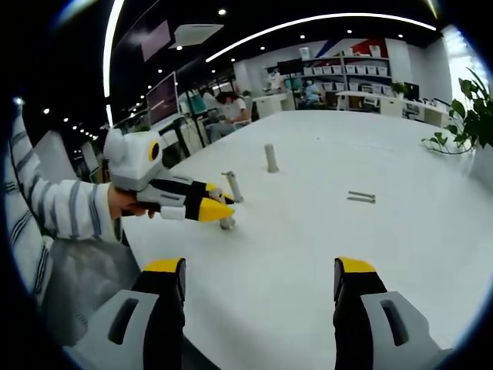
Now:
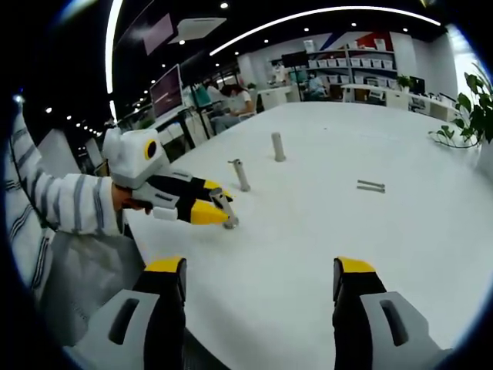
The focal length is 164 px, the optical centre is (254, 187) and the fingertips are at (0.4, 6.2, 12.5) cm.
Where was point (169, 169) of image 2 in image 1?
[169, 174]
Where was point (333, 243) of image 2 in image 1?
[328, 248]
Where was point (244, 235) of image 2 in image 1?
[241, 241]
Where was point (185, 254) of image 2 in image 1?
[184, 255]
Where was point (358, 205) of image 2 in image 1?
[350, 214]
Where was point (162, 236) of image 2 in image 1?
[160, 240]
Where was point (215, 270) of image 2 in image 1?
[213, 274]
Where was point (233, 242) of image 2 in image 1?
[230, 247]
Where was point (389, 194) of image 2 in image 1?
[380, 204]
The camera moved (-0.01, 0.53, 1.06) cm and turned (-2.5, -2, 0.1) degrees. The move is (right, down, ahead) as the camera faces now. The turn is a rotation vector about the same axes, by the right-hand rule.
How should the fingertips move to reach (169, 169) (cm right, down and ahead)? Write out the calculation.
Same point in image 1: (169, 174)
Lens distortion: small
Corrected for the turn = (169, 174) rotated by (2.5, 2, -0.1) degrees = (176, 167)
Parallax in x = 176 - 169 = 7 px, too small to triangulate
Depth: about 22.6 cm
Right of the camera: about -13.1 cm
Down from the camera: about -2.8 cm
From the fingertips = (right, down, depth) - fingertips = (-13.1, -2.8, 22.6) - (0.4, 6.2, 12.5) = (-13.5, -9.0, 10.1) cm
Is that point where the fingertips would close? no
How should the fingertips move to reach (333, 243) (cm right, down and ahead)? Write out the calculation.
Same point in image 1: (328, 248)
Lens distortion: too large to triangulate
Depth: about 17.3 cm
Right of the camera: about 9.6 cm
Down from the camera: about 6.8 cm
From the fingertips = (right, down, depth) - fingertips = (9.6, 6.8, 17.3) - (0.4, 6.2, 12.5) = (9.2, 0.6, 4.8) cm
Is that point where the fingertips would close? no
